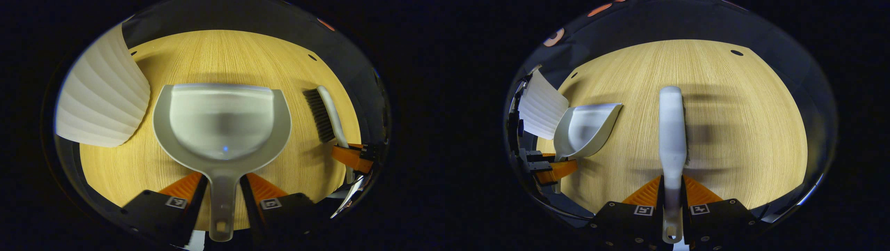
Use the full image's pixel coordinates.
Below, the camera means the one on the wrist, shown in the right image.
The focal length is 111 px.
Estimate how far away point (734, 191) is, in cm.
12.9
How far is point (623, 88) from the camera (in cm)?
23.4
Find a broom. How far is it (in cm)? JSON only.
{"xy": [672, 132], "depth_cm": 12.5}
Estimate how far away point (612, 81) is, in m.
0.254
